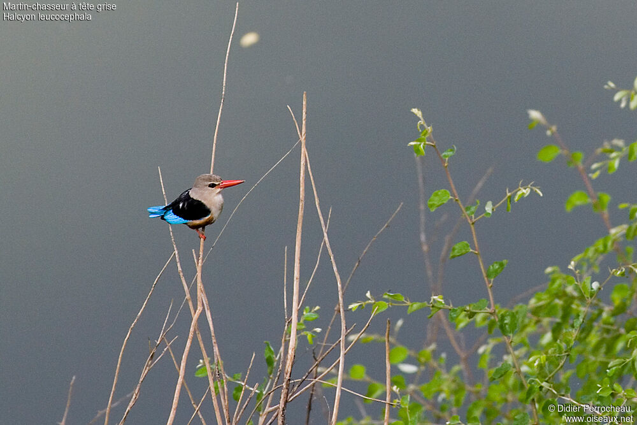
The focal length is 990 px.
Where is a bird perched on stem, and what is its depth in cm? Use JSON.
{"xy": [196, 203], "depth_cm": 182.8}
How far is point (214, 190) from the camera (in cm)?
182.7
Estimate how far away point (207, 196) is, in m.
1.834
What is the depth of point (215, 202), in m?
1.832
